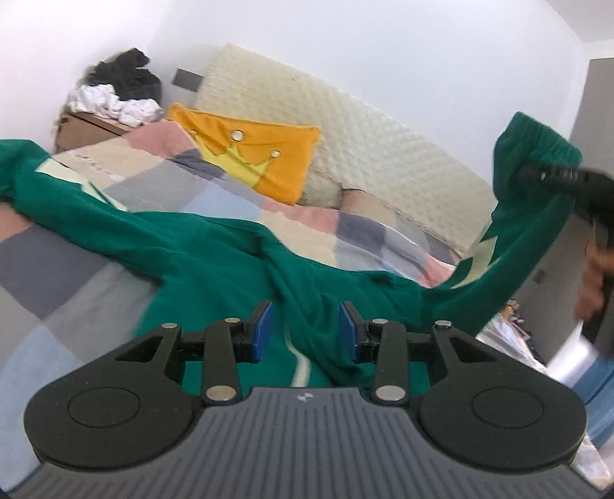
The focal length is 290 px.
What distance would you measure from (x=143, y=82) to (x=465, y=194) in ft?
5.381

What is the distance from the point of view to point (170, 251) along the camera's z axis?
1.174ft

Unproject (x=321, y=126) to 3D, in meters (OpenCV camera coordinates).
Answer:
(0.046, -0.492, 1.170)

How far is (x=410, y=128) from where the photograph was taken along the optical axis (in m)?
1.227

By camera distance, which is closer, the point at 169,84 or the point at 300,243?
the point at 300,243

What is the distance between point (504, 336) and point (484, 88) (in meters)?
1.186

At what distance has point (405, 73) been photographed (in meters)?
1.149

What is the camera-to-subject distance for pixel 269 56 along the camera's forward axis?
1145 millimetres

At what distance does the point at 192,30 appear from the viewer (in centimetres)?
109.4

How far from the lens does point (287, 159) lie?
1.069 meters

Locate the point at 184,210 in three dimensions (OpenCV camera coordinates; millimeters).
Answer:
(-280, -70, 604)

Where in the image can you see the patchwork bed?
(57, 306)

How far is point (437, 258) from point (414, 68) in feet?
2.919

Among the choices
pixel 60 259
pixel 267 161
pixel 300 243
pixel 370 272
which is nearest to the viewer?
pixel 60 259

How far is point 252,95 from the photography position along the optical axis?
1129 millimetres

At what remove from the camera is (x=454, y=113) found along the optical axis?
119.5 cm

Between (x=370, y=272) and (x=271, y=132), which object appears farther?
(x=271, y=132)

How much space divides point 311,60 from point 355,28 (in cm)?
27.6
